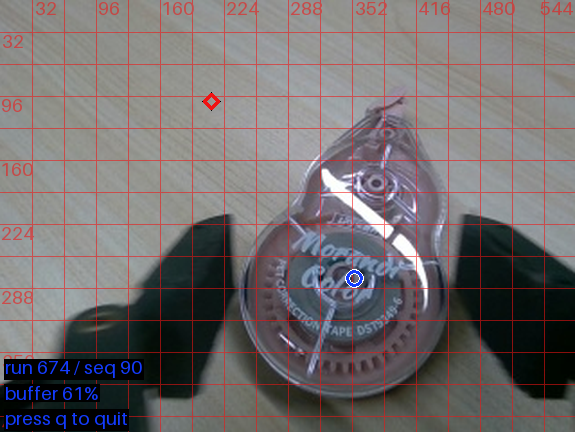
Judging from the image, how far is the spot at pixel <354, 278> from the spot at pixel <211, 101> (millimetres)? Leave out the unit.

96

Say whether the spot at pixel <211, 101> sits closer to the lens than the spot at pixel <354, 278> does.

Nope.

